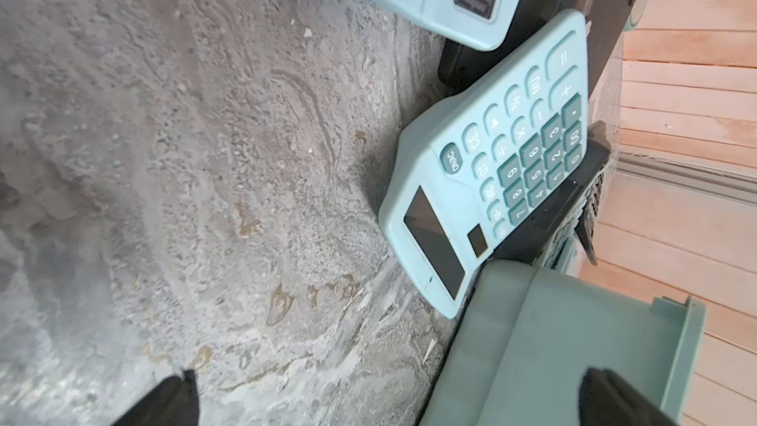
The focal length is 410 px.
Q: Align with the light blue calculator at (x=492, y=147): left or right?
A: My answer: right.
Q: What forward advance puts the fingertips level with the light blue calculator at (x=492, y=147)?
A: About 4.7 inches, forward only.
